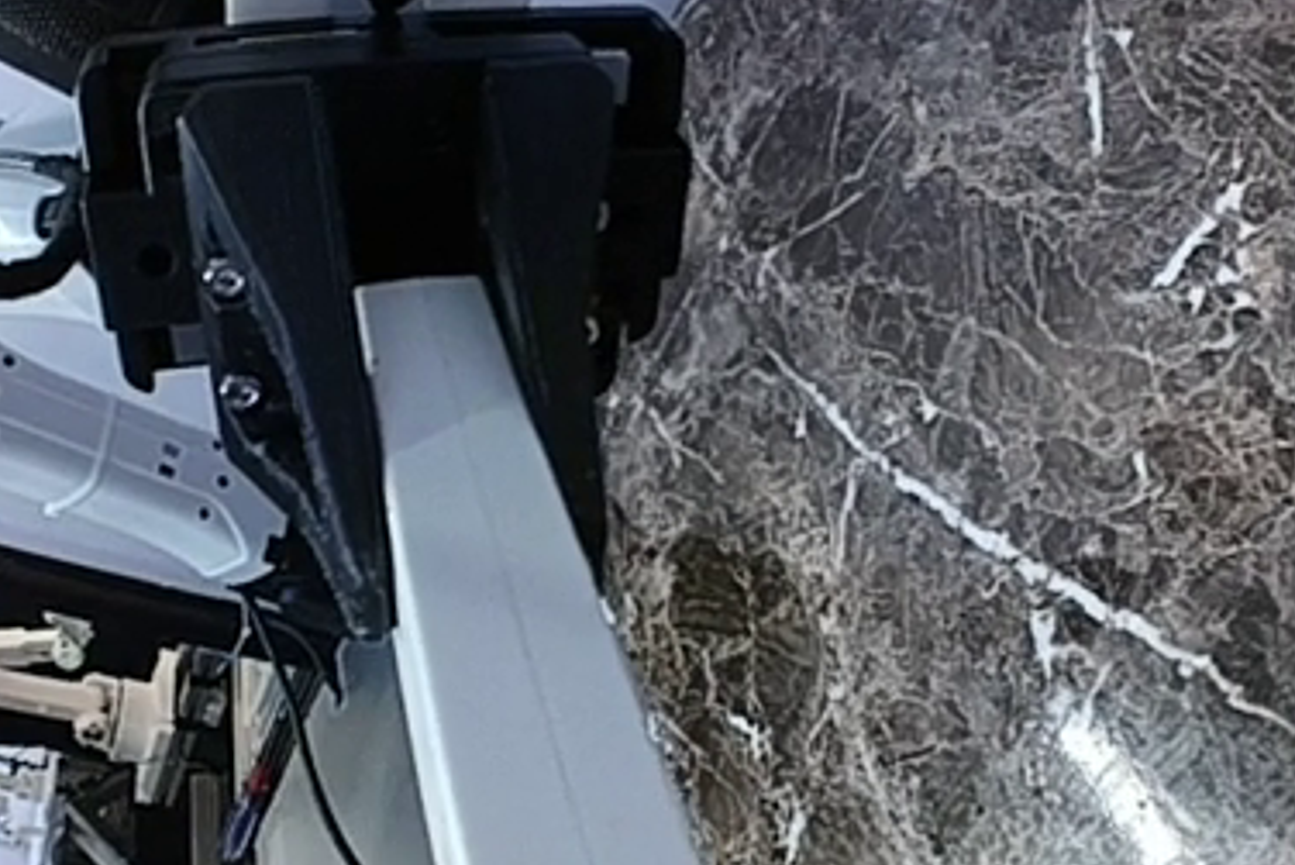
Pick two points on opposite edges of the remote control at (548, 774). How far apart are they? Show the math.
True span ≈ 2.0 cm
Opposite edges: (426, 815), (648, 741)
Apparent span = √((648 − 426)² + (815 − 741)²) = 234 px
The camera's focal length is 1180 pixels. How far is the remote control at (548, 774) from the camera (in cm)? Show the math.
Depth = focal length × true span ÷ apparent span = 1180 × 2.0 ÷ 234 = 10.1 cm
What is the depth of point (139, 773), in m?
1.375
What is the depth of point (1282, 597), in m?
0.253
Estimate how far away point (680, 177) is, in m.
0.207
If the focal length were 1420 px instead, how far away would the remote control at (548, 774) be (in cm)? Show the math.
Depth = focal length × true span ÷ apparent span = 1420 × 2.0 ÷ 234 = 12.1 cm
